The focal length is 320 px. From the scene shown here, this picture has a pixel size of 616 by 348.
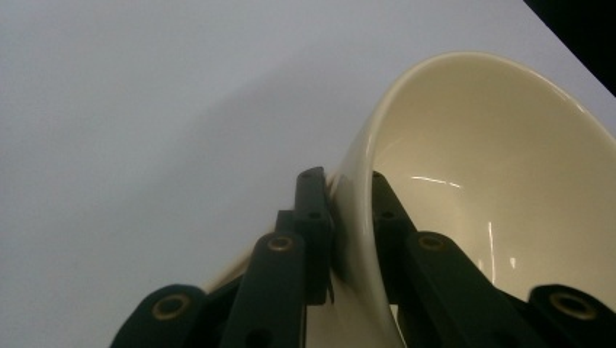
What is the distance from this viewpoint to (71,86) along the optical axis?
0.116 m

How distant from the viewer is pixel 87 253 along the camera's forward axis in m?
0.102

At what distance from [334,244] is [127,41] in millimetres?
119

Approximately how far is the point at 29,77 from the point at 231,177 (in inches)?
3.12

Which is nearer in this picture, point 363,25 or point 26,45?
point 26,45

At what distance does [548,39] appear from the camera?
253 mm

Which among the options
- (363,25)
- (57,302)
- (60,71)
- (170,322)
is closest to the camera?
(170,322)

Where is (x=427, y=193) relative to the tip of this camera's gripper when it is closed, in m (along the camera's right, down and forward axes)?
(0.043, 0.001, 0.024)

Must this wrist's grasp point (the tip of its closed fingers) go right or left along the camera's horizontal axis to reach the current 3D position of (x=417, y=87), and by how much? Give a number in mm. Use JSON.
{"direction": "right", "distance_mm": 26}

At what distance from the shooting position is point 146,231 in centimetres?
11.0

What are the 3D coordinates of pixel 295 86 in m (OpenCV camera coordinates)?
(-0.006, -0.042, 0.151)

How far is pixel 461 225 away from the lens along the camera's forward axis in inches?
5.36

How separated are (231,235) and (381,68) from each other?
121 mm

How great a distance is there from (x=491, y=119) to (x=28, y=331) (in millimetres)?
166

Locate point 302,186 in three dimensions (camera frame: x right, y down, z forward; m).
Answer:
(-0.002, 0.004, 0.096)

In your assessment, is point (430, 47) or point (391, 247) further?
point (430, 47)

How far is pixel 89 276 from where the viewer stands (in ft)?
0.329

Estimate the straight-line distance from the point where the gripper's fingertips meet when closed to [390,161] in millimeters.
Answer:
36

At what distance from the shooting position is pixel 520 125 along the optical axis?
0.372ft

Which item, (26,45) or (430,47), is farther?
(430,47)

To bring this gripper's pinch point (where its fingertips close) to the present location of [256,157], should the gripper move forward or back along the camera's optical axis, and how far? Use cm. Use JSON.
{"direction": "forward", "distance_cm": 1.9}

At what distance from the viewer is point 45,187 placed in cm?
10.4

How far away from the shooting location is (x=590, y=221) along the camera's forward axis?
0.099 metres

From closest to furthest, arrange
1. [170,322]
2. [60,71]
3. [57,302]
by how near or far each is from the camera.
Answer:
[170,322]
[57,302]
[60,71]

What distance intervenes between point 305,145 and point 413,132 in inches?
1.82

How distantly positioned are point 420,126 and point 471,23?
0.146m

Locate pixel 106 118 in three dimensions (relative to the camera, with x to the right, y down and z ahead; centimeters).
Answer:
(-7.5, -2.1, 11.7)
